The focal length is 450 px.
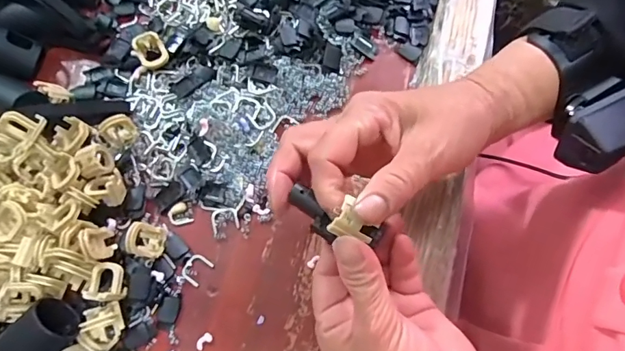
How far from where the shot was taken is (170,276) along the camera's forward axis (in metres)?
0.302

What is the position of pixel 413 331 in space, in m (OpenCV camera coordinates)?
(0.049, 0.075, 0.215)

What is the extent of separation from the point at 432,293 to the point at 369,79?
16.9 cm

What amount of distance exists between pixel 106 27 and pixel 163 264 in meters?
0.207

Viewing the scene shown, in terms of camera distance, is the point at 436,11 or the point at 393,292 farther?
the point at 436,11

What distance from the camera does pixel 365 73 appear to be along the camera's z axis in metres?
0.351

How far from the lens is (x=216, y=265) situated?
0.307 m

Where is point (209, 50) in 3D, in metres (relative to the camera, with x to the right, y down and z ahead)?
(-0.080, -0.098, 0.353)

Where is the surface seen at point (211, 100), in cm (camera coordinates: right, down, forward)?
(-7.6, -5.7, 34.0)

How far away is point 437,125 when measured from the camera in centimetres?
22.4

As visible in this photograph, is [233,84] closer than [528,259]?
No

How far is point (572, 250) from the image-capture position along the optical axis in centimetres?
28.3

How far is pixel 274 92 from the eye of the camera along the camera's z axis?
1.111 ft

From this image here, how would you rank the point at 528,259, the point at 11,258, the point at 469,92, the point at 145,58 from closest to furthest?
the point at 469,92, the point at 11,258, the point at 528,259, the point at 145,58

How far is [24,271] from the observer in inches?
11.23

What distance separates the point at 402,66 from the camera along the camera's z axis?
1.164ft

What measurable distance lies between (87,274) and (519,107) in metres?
0.283

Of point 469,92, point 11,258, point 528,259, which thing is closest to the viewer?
point 469,92

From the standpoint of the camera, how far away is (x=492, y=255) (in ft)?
1.138

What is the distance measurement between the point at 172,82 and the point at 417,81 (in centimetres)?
19.0

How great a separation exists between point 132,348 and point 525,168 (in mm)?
341

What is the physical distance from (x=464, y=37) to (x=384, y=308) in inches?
9.01

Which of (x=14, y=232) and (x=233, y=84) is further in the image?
(x=233, y=84)
